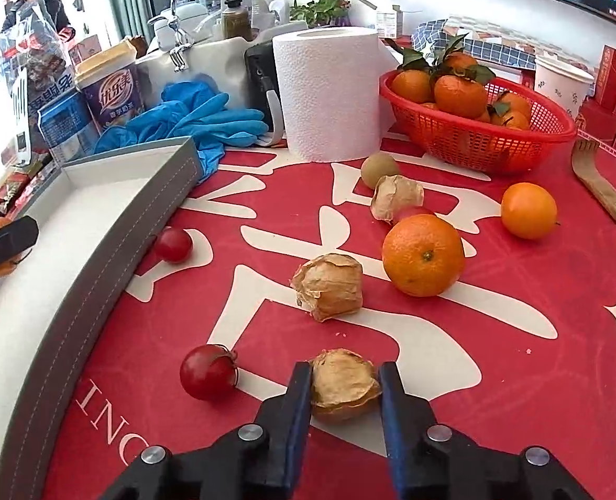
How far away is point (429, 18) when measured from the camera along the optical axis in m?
1.32

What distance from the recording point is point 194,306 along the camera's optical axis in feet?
0.54

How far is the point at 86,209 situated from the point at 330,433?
29.2 cm

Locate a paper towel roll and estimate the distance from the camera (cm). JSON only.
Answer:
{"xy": [326, 93], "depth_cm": 20.6}

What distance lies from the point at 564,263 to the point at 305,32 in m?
0.25

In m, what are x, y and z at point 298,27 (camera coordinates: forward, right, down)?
(0.311, -0.019, -0.259)

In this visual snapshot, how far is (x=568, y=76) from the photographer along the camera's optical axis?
215 millimetres

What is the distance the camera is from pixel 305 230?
0.629ft

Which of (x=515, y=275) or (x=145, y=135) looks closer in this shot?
(x=515, y=275)

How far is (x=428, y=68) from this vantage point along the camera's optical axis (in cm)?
22.3

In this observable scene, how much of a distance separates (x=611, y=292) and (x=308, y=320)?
0.590ft

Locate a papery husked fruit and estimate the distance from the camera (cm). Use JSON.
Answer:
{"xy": [343, 383], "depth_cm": 10.0}

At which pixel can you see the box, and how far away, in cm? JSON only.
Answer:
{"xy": [96, 265], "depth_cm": 15.3}

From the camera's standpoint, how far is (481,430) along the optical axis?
9.8cm

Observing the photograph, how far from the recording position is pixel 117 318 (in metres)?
0.17

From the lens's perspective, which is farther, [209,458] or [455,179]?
[455,179]

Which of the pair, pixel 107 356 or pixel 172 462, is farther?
pixel 107 356

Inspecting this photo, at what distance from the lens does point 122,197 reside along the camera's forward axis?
0.26 m

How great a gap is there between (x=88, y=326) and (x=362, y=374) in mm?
149

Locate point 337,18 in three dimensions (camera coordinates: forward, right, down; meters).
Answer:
(1.494, 0.117, -1.332)
